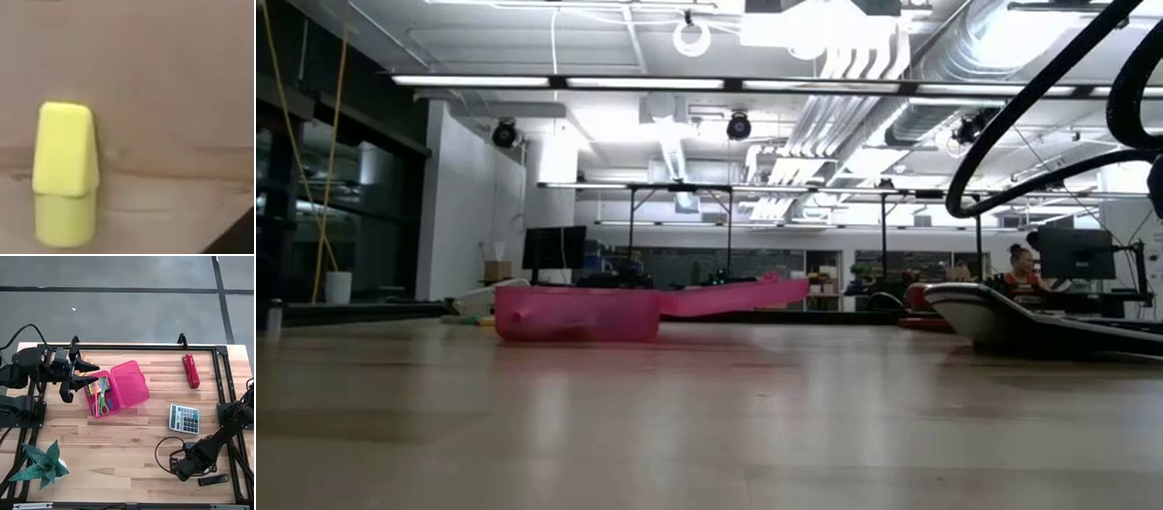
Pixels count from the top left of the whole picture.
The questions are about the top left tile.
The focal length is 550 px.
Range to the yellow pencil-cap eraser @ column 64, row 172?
It's about 10.5 cm away.

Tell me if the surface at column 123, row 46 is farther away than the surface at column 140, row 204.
no

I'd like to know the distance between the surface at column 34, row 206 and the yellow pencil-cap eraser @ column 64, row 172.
Roughly 1.3 cm in a straight line.

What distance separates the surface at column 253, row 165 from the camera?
Estimated at 9.6 cm.

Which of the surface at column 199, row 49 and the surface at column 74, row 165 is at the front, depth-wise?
The surface at column 199, row 49 is nearer the lens.

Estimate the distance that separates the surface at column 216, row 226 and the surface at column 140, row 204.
Somewhere around 1.5 cm.

